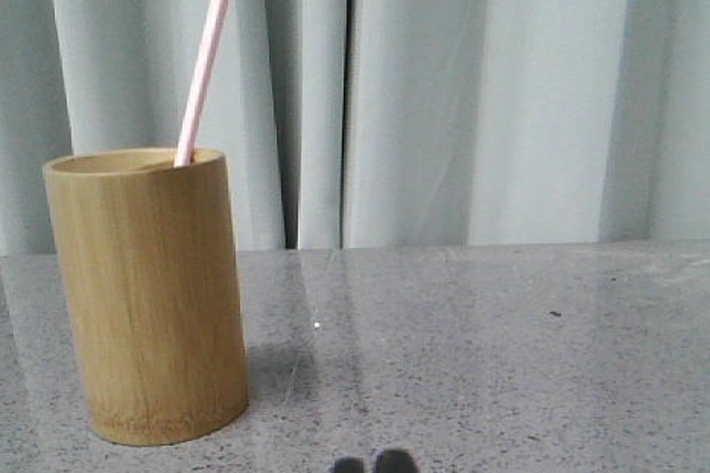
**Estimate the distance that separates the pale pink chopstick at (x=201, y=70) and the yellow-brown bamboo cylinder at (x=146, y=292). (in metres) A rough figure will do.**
I'd say 0.13 metres.

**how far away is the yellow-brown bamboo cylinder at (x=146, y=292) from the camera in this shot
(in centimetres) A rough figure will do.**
33 centimetres from the camera.

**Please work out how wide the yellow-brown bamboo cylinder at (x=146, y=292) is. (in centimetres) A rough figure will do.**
Approximately 8 centimetres.

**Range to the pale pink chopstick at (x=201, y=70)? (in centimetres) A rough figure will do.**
I'd estimate 38 centimetres.

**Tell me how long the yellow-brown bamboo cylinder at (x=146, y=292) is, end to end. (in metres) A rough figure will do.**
It's 0.15 metres long.

